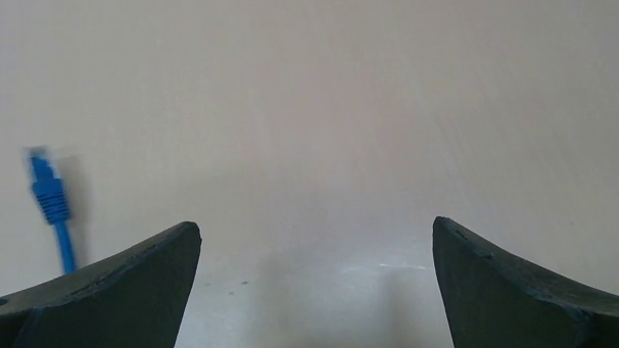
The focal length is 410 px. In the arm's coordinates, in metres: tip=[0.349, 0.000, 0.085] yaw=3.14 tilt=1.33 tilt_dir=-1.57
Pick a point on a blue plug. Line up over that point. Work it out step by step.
Blue plug: pixel (46, 186)
Going straight down, the gripper lands at: (323, 270)
Offset right in the picture ≈ -0.141 m
Offset up in the picture ≈ 0.040 m
Picture right, in the arm's axes = (cos(yaw), sin(yaw)) = (cos(3.14), sin(3.14)) = (-1.000, 0.002)
Picture up, in the arm's axes = (-sin(yaw), cos(yaw)) = (-0.002, -1.000)
Move = offset right * picture right + offset up * picture up = -0.141 * (-1.000, 0.002) + 0.040 * (-0.002, -1.000) = (0.141, -0.040) m
Goal = tip + move = (0.349, 0.000) + (0.141, -0.040) = (0.490, -0.040) m
Length of the move = sqrt(0.141^2 + (-0.040)^2) = 0.147 m
Lined up before the move (within 0.02 m)? 0.147 >= 0.02, so no
